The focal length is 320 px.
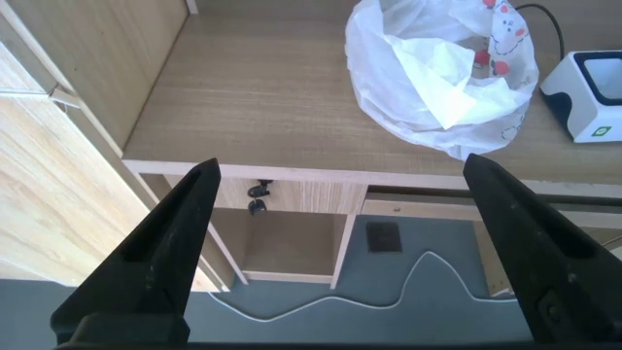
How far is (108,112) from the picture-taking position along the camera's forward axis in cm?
36.1

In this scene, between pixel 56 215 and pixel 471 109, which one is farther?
pixel 56 215

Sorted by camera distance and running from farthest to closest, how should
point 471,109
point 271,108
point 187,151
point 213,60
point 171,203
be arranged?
1. point 213,60
2. point 271,108
3. point 187,151
4. point 471,109
5. point 171,203

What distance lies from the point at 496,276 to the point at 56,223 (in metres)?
1.118

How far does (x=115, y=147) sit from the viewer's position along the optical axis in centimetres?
38.0

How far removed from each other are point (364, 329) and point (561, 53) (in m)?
0.810

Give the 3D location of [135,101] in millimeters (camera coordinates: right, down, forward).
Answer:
(-229, -106, 412)

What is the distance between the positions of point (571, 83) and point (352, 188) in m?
0.323

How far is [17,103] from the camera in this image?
304 mm

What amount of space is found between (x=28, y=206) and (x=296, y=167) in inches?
17.19

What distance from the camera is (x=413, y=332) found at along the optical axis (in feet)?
3.073

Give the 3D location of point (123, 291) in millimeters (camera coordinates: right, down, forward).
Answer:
(-42, 25, 72)

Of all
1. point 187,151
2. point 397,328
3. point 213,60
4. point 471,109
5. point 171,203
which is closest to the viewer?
point 171,203

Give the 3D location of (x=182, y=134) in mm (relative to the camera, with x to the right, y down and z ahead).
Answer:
(-165, -62, 407)

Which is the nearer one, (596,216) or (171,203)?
(171,203)

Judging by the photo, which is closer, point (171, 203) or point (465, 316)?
point (171, 203)

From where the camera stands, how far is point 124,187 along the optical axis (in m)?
0.422

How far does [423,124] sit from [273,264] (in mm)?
645

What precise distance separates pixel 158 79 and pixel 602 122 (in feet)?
1.960

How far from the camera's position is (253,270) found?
88.6 cm

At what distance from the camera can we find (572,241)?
83 mm

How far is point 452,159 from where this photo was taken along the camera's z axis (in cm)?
40.3

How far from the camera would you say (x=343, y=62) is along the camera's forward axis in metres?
0.499
